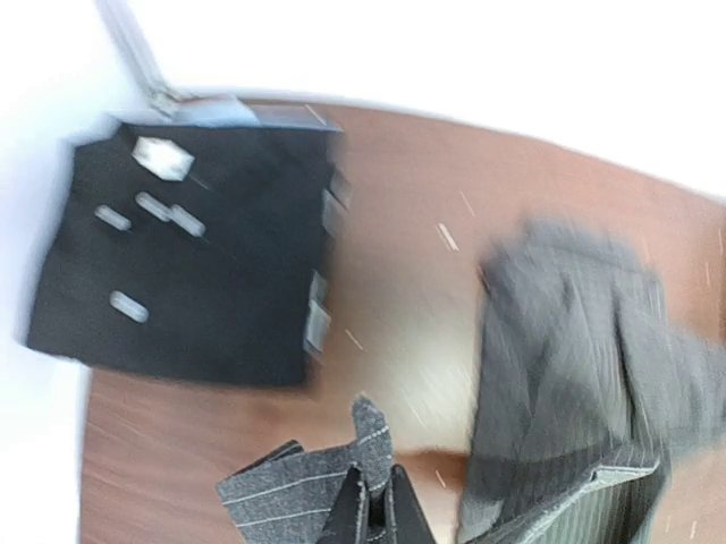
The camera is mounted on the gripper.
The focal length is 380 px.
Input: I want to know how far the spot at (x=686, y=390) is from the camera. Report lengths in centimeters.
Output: I'd say 32.6cm.
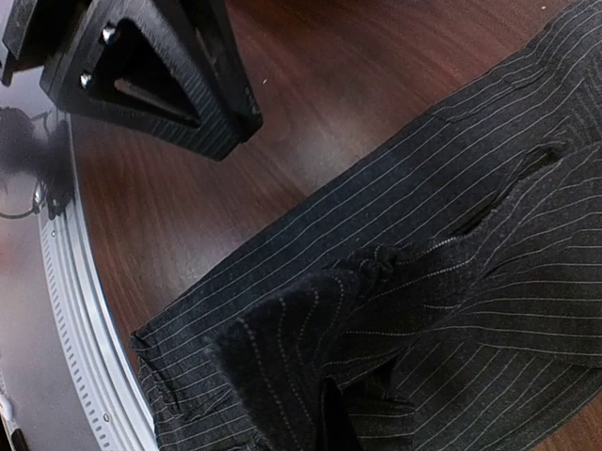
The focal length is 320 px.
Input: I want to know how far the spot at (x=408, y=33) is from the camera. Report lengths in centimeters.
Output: I'd say 25.1cm.
